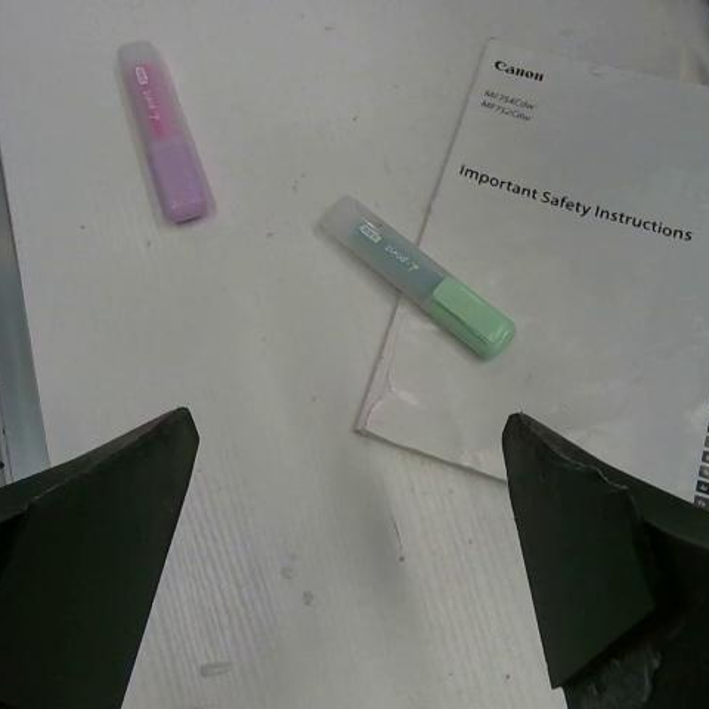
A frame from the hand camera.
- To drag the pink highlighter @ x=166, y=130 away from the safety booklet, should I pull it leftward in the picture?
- yes
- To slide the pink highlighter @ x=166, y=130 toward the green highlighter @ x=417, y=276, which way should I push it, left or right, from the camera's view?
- right
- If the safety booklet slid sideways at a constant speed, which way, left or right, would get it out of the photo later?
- left
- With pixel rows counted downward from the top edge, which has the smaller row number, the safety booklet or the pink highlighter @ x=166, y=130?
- the pink highlighter
